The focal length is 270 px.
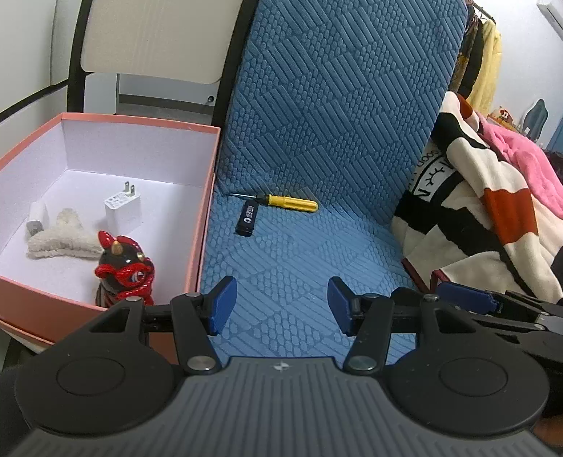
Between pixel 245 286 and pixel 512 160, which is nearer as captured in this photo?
pixel 245 286

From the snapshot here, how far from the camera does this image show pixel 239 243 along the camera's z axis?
405mm

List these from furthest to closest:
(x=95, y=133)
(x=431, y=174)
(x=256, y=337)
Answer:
(x=431, y=174) > (x=95, y=133) > (x=256, y=337)

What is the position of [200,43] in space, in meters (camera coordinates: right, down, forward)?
(-0.131, -0.298, 0.349)

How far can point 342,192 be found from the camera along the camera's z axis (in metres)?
0.521

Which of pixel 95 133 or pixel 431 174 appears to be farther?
pixel 431 174

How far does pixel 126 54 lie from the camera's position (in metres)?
0.347

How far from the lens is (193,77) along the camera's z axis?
0.387 m

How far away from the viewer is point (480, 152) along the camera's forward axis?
0.397 metres

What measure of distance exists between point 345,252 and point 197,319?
40.2cm

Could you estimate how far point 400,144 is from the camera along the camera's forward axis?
1.486 feet

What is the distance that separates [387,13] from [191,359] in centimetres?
51.1

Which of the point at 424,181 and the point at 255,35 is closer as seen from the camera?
the point at 255,35

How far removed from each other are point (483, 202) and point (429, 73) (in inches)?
9.70

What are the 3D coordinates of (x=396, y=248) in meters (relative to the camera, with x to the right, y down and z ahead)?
(0.232, 0.041, 0.515)

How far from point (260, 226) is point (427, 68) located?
16.42 inches

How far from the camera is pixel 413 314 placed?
0.090 meters

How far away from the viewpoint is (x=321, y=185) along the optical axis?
1.681ft

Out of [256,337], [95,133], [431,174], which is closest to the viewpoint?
[256,337]

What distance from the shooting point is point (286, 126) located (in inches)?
17.09

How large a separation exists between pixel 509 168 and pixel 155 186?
66.0 centimetres

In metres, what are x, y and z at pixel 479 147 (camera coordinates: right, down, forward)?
(0.389, -0.158, 0.412)

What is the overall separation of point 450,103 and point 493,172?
0.703 feet
